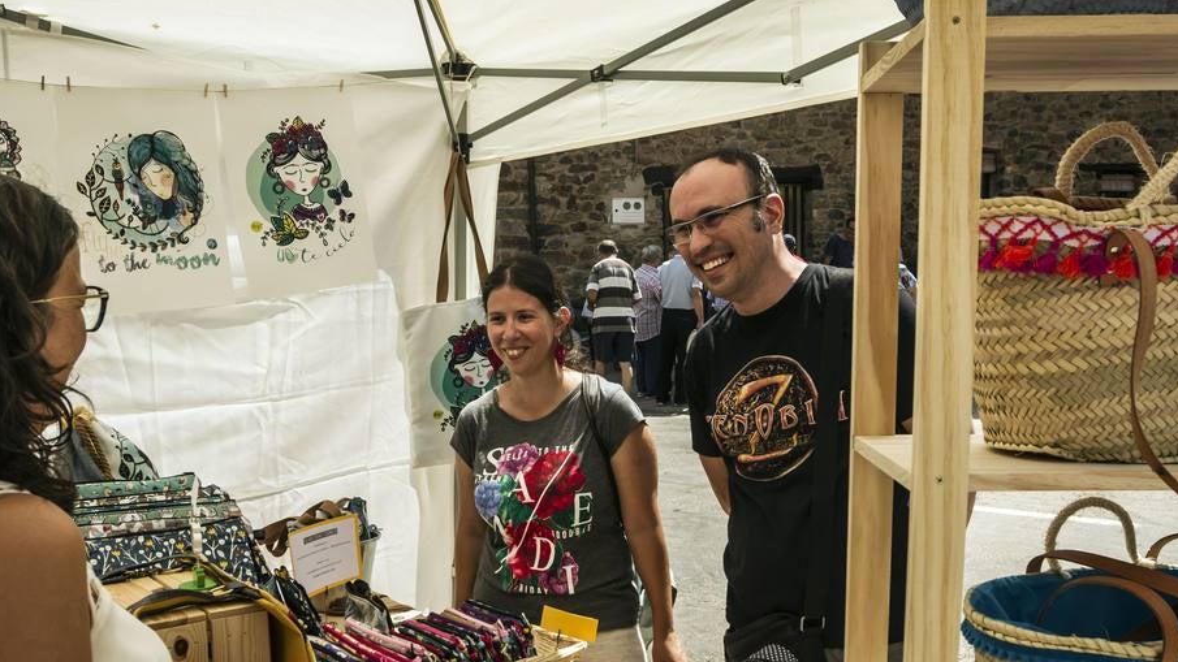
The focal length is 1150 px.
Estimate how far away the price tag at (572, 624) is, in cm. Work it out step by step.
Opposite edges: (540, 618), (598, 632)
Real span ≈ 12.1 cm
Span in the image = √((598 − 540)² + (632 − 618)²) = 60 px
Distance = focal length × real span / span in the image = 1150 × 12.1 / 60 = 231.9 cm
